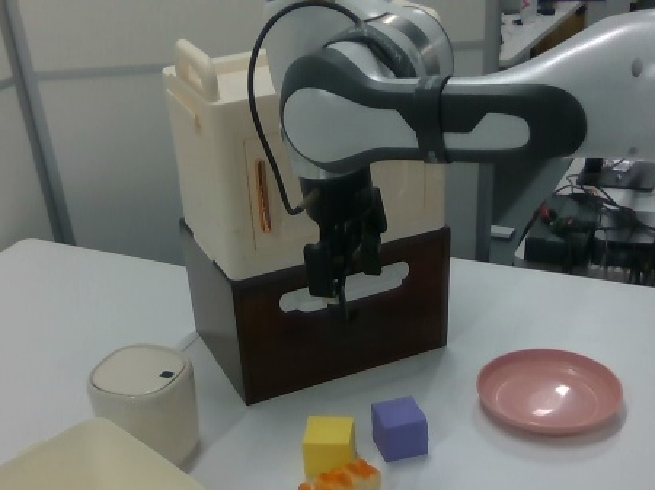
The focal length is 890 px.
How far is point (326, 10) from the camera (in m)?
0.79
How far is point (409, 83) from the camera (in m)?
0.69
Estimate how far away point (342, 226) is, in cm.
93.9
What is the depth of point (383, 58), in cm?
73.8
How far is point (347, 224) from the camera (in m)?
0.95
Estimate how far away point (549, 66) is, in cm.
64.6
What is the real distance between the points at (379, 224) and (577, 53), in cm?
39.8
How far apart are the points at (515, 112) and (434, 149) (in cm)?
7.3
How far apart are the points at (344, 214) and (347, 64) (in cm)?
21.8
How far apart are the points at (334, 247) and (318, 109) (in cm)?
23.6
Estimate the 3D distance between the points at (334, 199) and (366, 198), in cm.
3.6
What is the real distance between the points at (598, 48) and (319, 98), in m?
0.21
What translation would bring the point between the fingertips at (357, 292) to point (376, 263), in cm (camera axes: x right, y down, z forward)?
2.4, -3.5, 1.7
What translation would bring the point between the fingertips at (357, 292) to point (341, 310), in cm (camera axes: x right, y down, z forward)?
-2.1, 2.2, -4.2
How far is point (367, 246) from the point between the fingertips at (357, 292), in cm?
5.7
